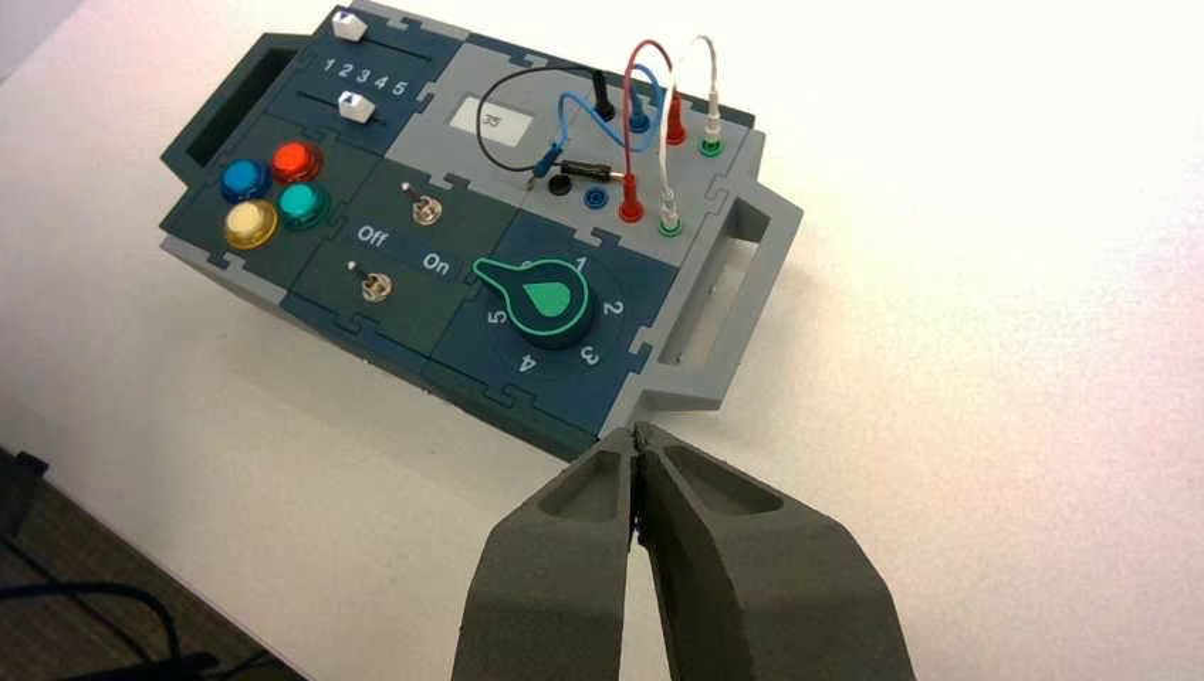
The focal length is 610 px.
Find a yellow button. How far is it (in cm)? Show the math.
Pixel: (253, 219)
Endpoints: (225, 224), (276, 224)
Span in the image = 276 - 225 = 51 px
Physical span: about 3.0 cm
Depth = focal length * physical span / span in the image = 610 * 3.0 / 51 = 35.9 cm
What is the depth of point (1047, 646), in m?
0.315
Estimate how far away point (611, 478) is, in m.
0.104
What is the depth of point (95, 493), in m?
0.412
